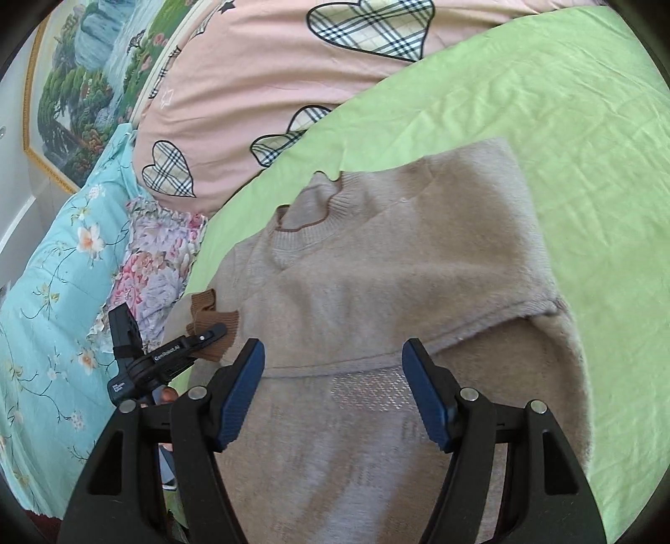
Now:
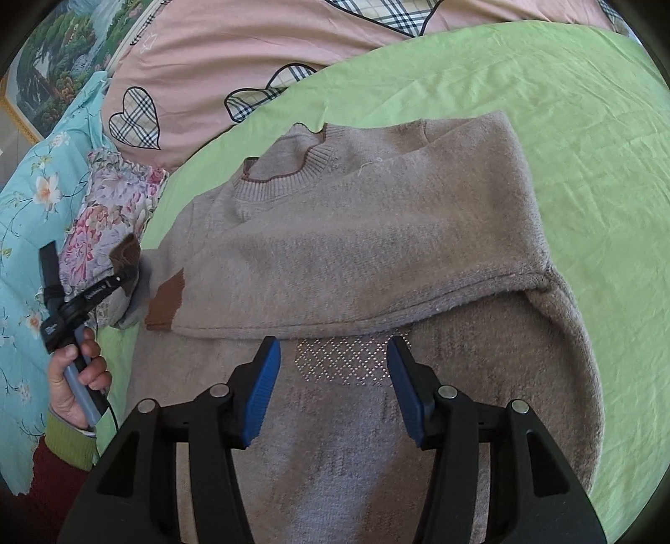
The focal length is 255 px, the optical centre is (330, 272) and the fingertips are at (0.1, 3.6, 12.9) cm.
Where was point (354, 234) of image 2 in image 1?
[386, 273]
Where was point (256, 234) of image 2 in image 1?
[300, 279]
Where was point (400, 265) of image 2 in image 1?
[426, 299]
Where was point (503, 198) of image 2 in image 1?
[509, 229]
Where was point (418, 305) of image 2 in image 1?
[443, 335]
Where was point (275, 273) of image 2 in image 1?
[317, 314]
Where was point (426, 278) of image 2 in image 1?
[449, 310]
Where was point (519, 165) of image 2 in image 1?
[521, 194]
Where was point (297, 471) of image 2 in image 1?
[331, 483]
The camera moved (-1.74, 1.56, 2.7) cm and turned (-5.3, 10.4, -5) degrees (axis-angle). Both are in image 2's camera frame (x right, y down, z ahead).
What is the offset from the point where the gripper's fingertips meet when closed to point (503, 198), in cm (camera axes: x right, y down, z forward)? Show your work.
In image 1: (509, 229)
Lens distortion: too large to triangulate
Depth by eye ≈ 12.3 cm
Right of the camera ≈ 10.4 cm
Down from the camera ≈ -4.5 cm
Offset = (right, down, depth) − fingertips = (10.4, -4.5, 12.3) − (0.1, 3.6, 12.9) = (10.3, -8.1, -0.6) cm
Between the fingers? no
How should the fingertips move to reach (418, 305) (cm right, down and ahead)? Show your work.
In image 1: (443, 335)
Lens distortion: too large to triangulate
Depth by eye ≈ 12.9 cm
Right of the camera ≈ 4.6 cm
Down from the camera ≈ 1.7 cm
Offset = (right, down, depth) − fingertips = (4.6, 1.7, 12.9) − (0.1, 3.6, 12.9) = (4.5, -1.9, 0.0) cm
Between the fingers? no
